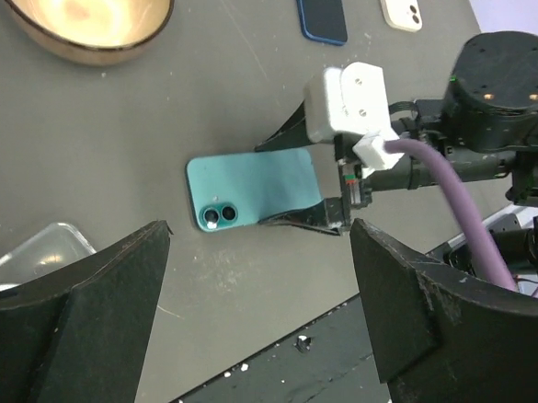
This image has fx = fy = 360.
Centering the tool tip on the phone case seen at (x=21, y=256) calls for a sideways translation of 17 cm left.
The gripper's remaining advance to be level with the phone case seen at (x=21, y=256) is 4 cm.
